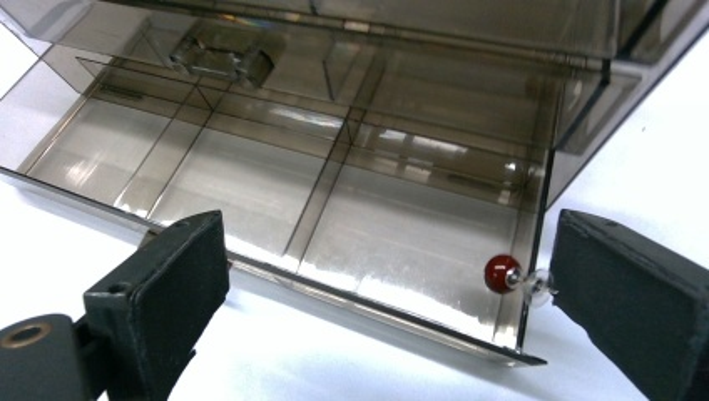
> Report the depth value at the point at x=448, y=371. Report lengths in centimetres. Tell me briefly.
Relative to the camera, the point at x=448, y=371 sits at a depth of 11.8 cm.
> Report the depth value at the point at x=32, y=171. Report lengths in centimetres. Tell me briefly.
Relative to the camera, the point at x=32, y=171 sits at a depth of 17.4 cm.
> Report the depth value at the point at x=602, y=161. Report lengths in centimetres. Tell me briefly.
Relative to the camera, the point at x=602, y=161 sits at a depth of 14.5 cm.
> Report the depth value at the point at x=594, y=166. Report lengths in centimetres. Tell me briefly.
Relative to the camera, the point at x=594, y=166 sits at a depth of 14.5 cm.
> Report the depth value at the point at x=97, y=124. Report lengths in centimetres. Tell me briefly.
Relative to the camera, the point at x=97, y=124 sits at a depth of 18.3 cm.
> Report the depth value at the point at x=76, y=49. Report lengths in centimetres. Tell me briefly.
Relative to the camera, the point at x=76, y=49 sits at a depth of 16.8 cm.
